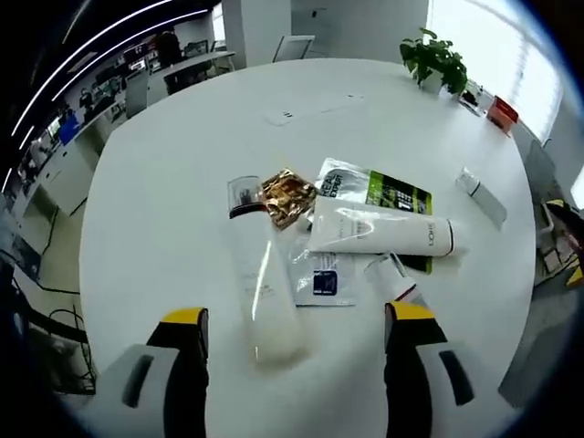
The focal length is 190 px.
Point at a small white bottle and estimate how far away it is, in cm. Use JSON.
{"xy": [270, 317], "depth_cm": 12.1}
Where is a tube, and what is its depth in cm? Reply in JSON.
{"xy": [345, 227], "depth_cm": 18.0}
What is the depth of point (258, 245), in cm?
14.9
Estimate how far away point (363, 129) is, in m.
0.32
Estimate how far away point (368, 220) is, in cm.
17.9
